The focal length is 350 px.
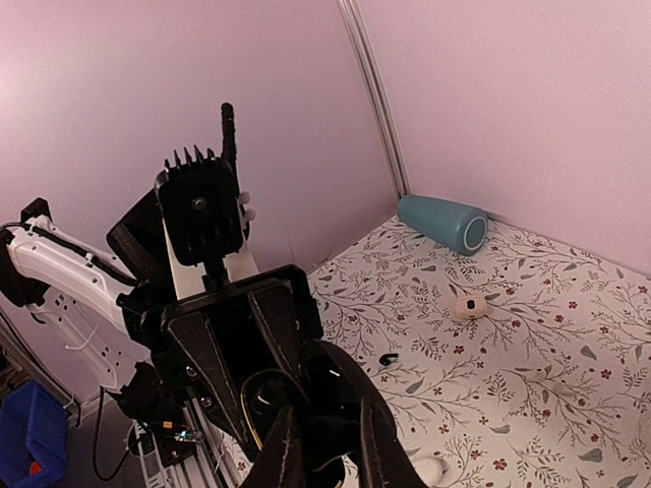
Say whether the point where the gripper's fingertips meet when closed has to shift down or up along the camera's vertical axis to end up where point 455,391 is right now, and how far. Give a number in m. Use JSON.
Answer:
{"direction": "down", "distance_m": 0.160}

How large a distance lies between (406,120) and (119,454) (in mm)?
961

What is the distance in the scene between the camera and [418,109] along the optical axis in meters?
0.743

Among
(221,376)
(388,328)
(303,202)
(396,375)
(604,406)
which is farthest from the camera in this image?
(303,202)

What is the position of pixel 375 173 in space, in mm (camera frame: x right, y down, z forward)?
(128, -181, 894)

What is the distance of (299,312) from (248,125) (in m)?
0.584

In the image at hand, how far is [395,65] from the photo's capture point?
71.8 centimetres

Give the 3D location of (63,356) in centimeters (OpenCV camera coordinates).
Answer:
(-58.6, 25.4, 59.0)

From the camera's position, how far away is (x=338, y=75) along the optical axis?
2.467 ft

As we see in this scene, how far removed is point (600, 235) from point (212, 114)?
783mm

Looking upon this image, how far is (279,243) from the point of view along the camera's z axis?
80.4 centimetres

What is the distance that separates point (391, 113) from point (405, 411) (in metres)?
0.681

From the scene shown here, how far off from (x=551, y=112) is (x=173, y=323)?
615 millimetres

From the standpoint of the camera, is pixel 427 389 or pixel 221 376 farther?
pixel 427 389

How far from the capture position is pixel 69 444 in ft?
1.731

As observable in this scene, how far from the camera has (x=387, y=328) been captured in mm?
583

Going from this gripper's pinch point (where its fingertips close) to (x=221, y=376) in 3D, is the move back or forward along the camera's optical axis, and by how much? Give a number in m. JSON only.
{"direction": "forward", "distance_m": 0.040}

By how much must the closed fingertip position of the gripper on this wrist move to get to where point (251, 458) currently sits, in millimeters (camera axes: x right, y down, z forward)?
(-29, 27, 16)

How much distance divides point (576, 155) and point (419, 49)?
38.0 cm

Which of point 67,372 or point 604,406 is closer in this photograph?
point 604,406

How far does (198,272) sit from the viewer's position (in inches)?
7.48

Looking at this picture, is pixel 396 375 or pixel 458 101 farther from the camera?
pixel 458 101

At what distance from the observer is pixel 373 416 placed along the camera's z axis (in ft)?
0.271

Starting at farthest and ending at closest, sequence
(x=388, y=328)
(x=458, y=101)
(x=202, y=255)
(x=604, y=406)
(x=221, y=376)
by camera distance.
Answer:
(x=458, y=101)
(x=388, y=328)
(x=604, y=406)
(x=202, y=255)
(x=221, y=376)

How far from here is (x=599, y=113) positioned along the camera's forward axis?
39.9 centimetres

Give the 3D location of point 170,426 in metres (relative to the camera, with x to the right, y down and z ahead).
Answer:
(-0.269, 0.316, 0.497)

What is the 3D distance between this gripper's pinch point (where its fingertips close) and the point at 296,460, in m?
0.028
